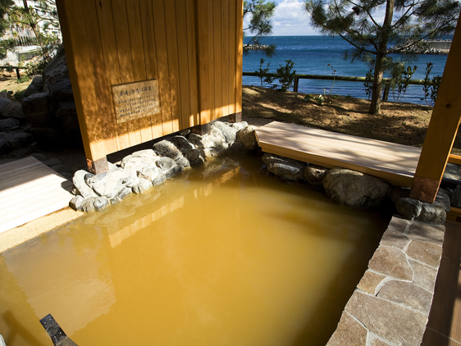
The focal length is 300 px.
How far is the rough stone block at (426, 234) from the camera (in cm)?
294.9
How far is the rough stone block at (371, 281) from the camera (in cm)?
241.4
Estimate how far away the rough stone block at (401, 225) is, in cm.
308.8
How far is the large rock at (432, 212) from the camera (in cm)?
309.2
